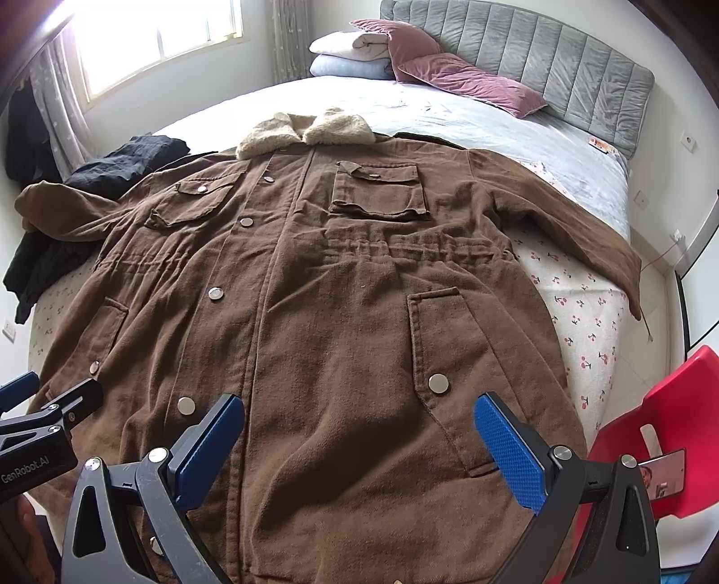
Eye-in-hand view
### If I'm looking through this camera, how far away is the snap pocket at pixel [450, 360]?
It's roughly 19.9 centimeters from the lens.

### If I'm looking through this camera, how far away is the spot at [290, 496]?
It's roughly 13.8 centimeters from the lens.

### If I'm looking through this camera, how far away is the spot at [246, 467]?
It's roughly 15.8 centimeters from the lens.

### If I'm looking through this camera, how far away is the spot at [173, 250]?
It's roughly 27.4 centimeters from the lens.

